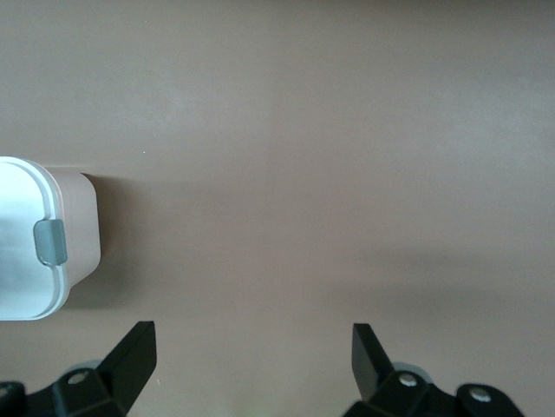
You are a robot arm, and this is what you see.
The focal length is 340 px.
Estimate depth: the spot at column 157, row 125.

58.8 centimeters

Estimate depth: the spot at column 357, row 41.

55.5 centimeters

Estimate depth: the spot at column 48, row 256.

44.8 centimeters

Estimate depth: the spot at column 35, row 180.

44.3 centimeters

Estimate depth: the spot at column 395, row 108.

56.8 centimeters

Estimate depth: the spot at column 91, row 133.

59.4 centimeters

